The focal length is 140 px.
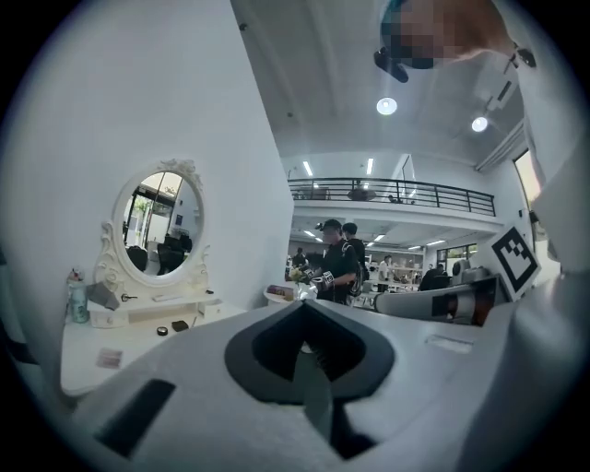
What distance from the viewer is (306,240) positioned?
5.137 meters

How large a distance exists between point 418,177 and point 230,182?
20.257ft

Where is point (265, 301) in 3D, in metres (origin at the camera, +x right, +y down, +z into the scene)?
(-0.416, 0.879, 1.643)

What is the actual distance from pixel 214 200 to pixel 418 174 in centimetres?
629.4

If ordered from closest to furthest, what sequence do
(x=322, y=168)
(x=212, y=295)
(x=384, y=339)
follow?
1. (x=384, y=339)
2. (x=212, y=295)
3. (x=322, y=168)

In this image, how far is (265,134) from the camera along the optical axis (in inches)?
53.16

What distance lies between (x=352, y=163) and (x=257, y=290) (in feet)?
17.187

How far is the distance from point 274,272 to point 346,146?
4.709 meters

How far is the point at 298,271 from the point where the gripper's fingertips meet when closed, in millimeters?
1403

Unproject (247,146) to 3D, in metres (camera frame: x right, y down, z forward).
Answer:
(-0.463, -0.789, 1.102)

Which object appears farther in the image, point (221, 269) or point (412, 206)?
point (412, 206)

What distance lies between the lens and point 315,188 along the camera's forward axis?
4.226 meters

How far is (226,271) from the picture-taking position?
1034mm

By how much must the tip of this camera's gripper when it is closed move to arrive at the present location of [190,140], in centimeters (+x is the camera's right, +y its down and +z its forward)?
(-64.2, -59.6, 49.3)

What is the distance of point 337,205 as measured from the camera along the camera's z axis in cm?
370.4

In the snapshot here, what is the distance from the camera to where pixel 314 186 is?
14.102ft

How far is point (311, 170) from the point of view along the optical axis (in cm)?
534.7

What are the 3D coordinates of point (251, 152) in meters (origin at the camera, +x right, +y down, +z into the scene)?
(-0.446, -0.759, 1.168)

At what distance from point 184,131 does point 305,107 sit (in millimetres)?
4496

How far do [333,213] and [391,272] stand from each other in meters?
2.375

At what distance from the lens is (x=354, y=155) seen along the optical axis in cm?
442.8

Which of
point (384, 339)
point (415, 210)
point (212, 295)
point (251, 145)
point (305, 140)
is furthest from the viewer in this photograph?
point (305, 140)

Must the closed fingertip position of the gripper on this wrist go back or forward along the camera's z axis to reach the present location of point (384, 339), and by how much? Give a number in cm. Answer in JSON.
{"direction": "back", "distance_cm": 6.5}

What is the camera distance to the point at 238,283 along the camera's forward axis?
46.33 inches

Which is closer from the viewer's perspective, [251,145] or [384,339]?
[384,339]

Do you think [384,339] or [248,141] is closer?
[384,339]

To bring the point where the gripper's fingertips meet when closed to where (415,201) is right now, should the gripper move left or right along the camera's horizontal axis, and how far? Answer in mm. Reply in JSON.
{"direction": "right", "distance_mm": 3511}
